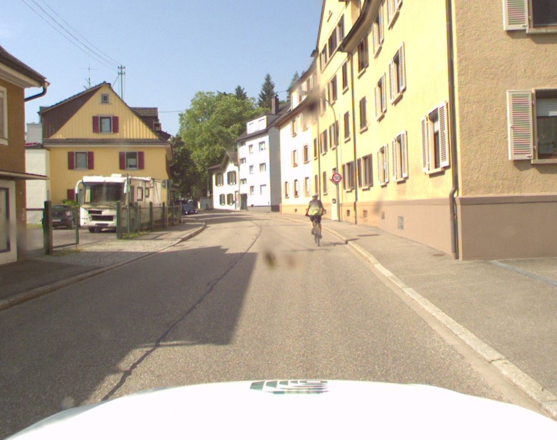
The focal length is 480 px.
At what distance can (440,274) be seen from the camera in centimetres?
918

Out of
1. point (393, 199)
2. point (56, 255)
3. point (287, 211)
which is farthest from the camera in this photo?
point (287, 211)

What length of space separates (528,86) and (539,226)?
3.05 m

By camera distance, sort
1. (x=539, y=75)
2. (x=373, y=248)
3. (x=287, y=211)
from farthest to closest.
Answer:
(x=287, y=211) > (x=373, y=248) > (x=539, y=75)

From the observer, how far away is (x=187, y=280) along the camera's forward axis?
392 inches

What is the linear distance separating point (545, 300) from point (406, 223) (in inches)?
370

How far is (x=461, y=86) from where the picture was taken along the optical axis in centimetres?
1046

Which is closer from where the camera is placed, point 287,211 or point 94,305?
point 94,305

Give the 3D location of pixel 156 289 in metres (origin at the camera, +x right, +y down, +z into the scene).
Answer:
(-2.26, 1.27, 8.92)

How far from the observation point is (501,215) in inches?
412

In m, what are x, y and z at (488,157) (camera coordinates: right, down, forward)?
(4.66, -1.37, 10.53)

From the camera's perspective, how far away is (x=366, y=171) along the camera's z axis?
24281 millimetres

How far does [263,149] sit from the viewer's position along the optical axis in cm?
6395

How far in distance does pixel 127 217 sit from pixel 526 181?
16319 mm

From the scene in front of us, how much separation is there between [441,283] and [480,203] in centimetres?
272

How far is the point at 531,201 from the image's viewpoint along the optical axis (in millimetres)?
10404

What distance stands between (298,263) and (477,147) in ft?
16.1

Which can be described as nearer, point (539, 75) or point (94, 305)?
point (94, 305)

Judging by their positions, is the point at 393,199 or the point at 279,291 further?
the point at 393,199

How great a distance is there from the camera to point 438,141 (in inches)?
505

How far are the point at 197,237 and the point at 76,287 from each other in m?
13.7

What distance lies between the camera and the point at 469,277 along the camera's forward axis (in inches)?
346

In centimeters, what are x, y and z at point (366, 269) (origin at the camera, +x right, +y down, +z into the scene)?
(198, 109, 1072)
